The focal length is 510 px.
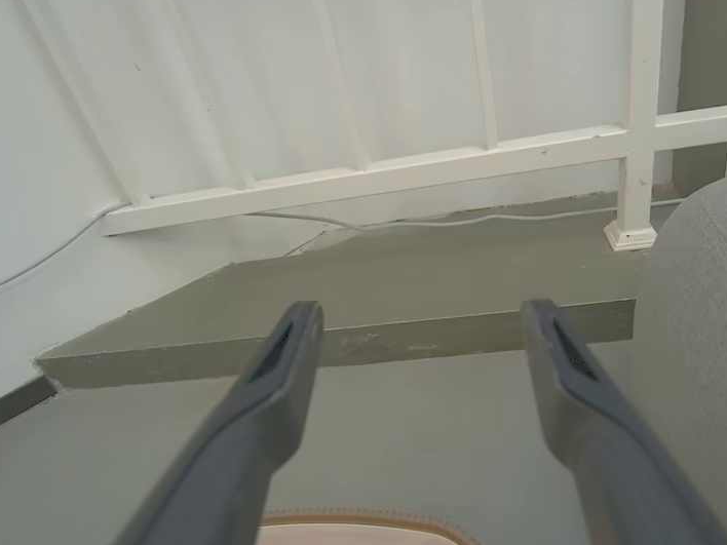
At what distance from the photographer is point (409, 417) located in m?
0.654

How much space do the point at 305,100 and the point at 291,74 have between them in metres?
0.051

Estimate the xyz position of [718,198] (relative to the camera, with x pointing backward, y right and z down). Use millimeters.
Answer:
(-351, 265, -55)

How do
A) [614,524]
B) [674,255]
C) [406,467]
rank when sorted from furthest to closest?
1. [406,467]
2. [674,255]
3. [614,524]

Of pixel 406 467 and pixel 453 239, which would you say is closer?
pixel 406 467

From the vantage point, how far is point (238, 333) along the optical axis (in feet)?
2.615

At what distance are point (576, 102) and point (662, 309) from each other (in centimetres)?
61.4

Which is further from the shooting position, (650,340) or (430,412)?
(430,412)

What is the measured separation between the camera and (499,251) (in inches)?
31.52

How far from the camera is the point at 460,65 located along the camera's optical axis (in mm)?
872

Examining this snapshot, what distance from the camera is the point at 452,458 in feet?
1.919

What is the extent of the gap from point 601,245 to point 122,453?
2.534 ft

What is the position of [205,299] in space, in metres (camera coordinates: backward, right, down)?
(-0.917, -0.277, 0.049)

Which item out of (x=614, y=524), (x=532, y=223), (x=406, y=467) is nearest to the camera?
(x=614, y=524)

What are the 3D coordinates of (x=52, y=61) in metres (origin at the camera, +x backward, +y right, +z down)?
(-0.745, -0.443, -0.303)

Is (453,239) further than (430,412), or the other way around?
(453,239)

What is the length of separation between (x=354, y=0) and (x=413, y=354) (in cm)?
59.8

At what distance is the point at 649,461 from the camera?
0.219ft

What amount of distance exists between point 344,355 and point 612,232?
17.91 inches

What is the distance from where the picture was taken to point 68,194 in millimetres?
825

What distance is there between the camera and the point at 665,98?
2.749 ft

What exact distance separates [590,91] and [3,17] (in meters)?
0.905

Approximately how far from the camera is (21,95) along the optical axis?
0.748 m
